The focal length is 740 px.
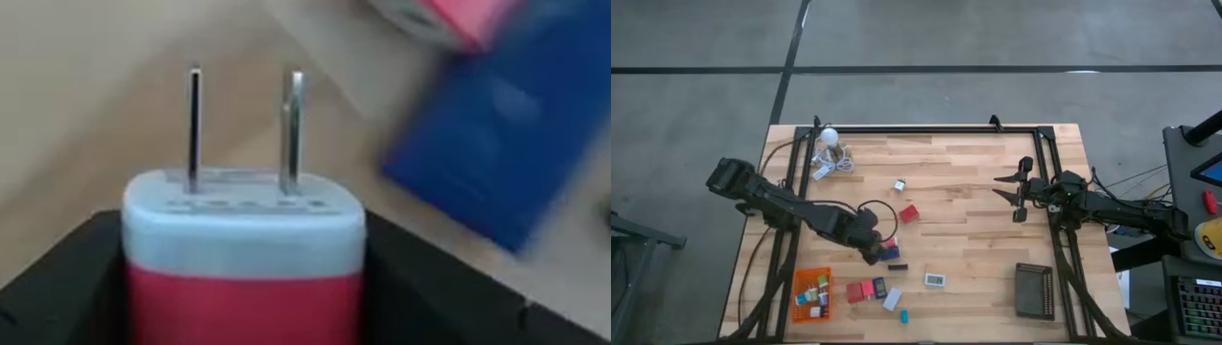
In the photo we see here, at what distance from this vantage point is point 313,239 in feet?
0.28

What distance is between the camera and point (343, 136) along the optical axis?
0.16 meters

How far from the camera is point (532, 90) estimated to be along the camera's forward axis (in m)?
0.15

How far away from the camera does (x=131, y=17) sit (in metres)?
0.14

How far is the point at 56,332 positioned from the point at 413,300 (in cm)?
3.8

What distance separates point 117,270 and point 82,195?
0.07 m

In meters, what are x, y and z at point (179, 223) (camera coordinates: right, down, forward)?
(-0.014, 0.006, 0.081)

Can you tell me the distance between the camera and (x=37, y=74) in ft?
0.47

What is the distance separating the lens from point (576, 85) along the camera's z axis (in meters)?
0.15

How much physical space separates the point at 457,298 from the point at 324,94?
8.5 centimetres

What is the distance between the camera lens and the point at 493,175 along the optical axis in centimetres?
15.3

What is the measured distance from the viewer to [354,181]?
0.17m

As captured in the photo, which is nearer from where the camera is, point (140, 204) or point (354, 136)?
point (140, 204)

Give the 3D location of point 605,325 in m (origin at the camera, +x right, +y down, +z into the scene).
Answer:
(0.067, 0.035, 0.189)

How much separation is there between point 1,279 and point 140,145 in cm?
4.1

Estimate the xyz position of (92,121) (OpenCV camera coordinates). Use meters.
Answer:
(-0.044, -0.010, 0.147)

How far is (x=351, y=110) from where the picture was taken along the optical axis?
6.42 inches

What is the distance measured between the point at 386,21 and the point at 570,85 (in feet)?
0.12

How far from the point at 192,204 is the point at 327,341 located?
22 mm
